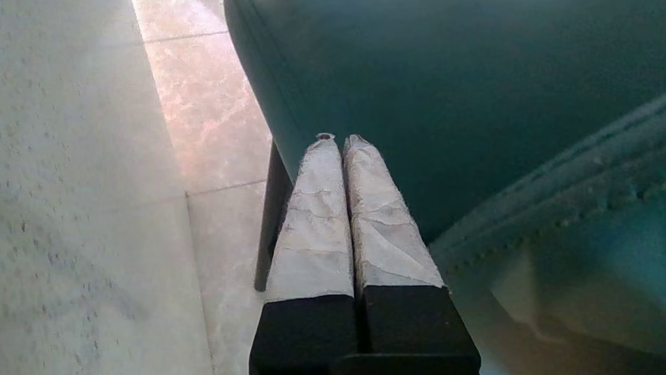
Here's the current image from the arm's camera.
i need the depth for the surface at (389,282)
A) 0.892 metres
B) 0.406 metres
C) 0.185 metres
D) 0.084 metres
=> D)
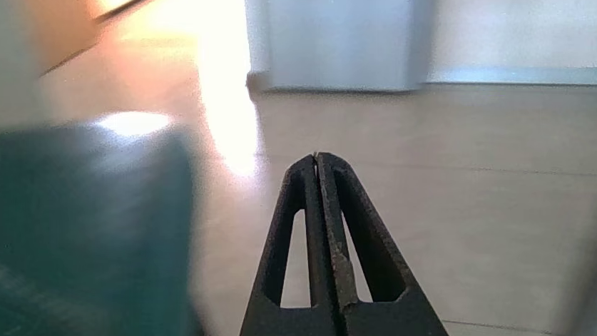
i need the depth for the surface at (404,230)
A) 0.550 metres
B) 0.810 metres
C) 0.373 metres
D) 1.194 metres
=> D)
